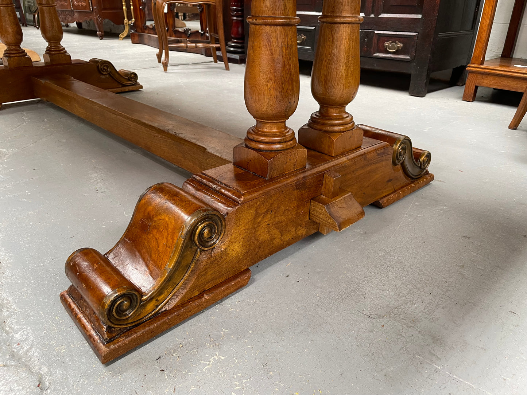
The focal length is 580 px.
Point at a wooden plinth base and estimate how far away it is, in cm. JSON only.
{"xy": [151, 324], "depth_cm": 91.9}
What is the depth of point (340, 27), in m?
1.10
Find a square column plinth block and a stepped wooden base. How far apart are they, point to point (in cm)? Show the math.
Square column plinth block: pixel (270, 160), depth ≈ 102.5 cm
Stepped wooden base: pixel (245, 228), depth ≈ 101.4 cm
Offset across the image ≈ 12.5 cm
Depth offset = 102.5 - 101.4 = 1.1 cm
Total distance = √(offset across the image² + depth offset²) = √(12.5² + 1.1²) = 12.5 cm
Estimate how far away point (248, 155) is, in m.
1.06
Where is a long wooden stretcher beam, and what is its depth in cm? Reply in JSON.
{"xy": [142, 124], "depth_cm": 149.1}
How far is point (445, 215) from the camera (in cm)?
129.3
